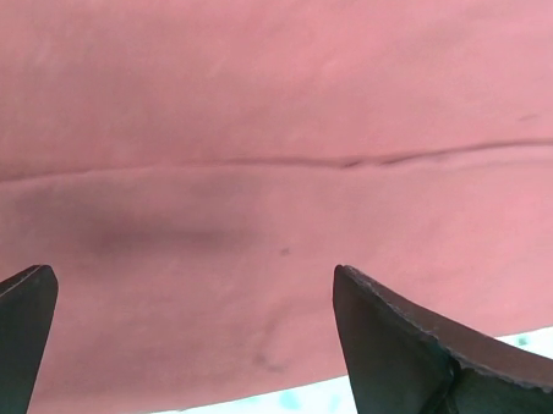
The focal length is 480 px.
Query: How much lateral travel brings the tool tip in line with the red cloth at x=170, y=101?
Result: 0.4 inches left.
